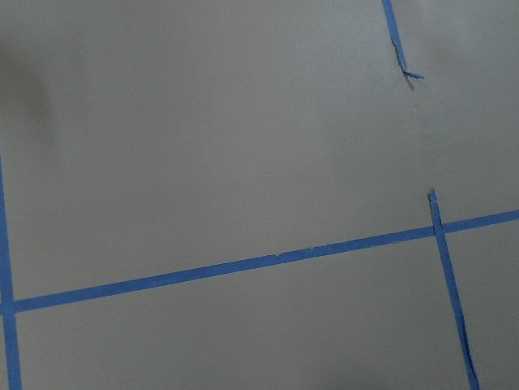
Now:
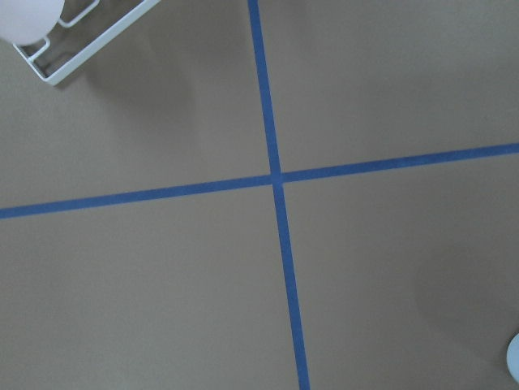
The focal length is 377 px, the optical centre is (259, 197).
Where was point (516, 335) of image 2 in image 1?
out of view
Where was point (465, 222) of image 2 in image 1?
[221, 342]
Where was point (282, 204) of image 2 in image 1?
[15, 337]
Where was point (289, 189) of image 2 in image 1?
[24, 319]
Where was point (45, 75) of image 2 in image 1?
out of view
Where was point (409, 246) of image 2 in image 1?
[161, 375]
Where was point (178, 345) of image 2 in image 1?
out of view
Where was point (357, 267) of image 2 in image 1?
out of view
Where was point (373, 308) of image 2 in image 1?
out of view
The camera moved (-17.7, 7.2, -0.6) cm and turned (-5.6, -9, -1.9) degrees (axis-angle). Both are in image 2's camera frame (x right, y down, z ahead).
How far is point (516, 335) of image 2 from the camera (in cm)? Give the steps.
In image 1: out of view, so can't triangulate
Depth by eye ≈ 34.5 cm
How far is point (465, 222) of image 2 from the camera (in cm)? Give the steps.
In image 1: (221, 342)
Lens distortion: small
With the camera's turn undone = (221, 342) rotated by (5.6, 9, 1.9) degrees = (277, 300)
Shift in x = 277 - 465 = -188 px
Pixels from centre = 277 - 259 = 18 px
Depth = (focal length · move right - pixels from centre · move ahead) / shift = (377 · (-17.7) - 18 · (-0.6)) / (-188) = (-6672.9 - (-10.8)) / (-188) = -6662.1 / (-188) = 35.4 cm
